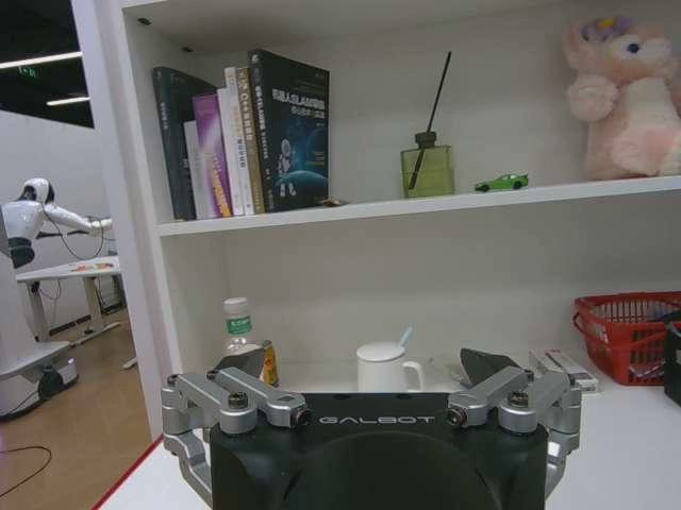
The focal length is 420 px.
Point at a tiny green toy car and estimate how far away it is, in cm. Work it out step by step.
Location: (501, 183)
Edge pixels: (475, 183), (527, 181)
Apparent size = sqrt((527 - 475)**2 + (183 - 181)**2) = 52 px
True size ~ 3.2 cm
Distance = focal length * true size / apparent size = 420 * 3.2 / 52 = 25.8 cm
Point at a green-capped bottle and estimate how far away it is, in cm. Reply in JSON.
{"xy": [239, 335], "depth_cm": 28.7}
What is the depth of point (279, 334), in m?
0.370
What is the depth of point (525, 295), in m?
0.335
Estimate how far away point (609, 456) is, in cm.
20.9
